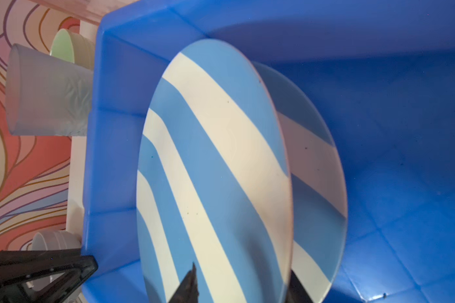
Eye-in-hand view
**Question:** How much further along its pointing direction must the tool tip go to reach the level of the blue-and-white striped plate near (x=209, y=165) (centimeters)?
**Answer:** 5.9 cm.

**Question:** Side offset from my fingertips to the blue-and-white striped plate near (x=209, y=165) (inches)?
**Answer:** 0.7 in left.

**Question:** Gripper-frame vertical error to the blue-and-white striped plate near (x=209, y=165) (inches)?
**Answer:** 0.8 in up.

